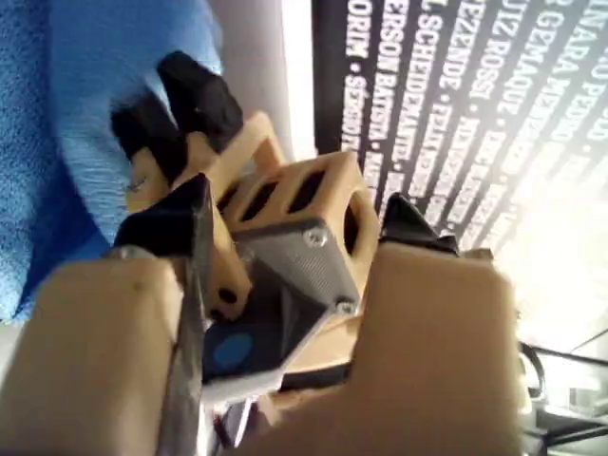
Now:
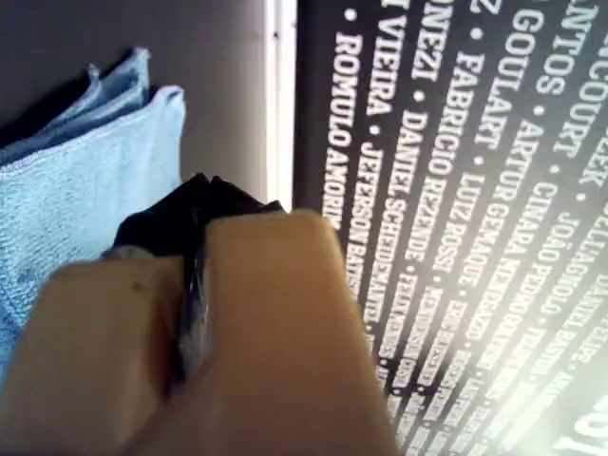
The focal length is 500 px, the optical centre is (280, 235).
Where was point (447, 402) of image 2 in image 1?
[478, 238]
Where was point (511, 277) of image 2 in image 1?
[557, 101]
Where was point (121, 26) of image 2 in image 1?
out of view
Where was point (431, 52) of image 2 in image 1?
out of view
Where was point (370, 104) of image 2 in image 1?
out of view
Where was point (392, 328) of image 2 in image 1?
[423, 165]
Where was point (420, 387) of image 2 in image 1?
[450, 224]
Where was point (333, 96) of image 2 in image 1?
out of view
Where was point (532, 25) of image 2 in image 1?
out of view
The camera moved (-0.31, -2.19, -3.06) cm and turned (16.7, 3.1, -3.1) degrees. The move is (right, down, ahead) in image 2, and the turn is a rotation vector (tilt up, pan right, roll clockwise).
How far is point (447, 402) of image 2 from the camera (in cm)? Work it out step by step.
In image 1: (478, 238)
Lens distortion: small
With the camera's turn undone = (478, 238) rotated by (-16.7, -3.1, 3.1) degrees = (451, 397)
Shift in y = 397 - 402 = -5 px, too small to triangulate
Estimated depth ≈ 102.5 cm
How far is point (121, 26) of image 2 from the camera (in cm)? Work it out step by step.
In image 1: out of view, so can't triangulate
Estimated depth ≈ 23.6 cm
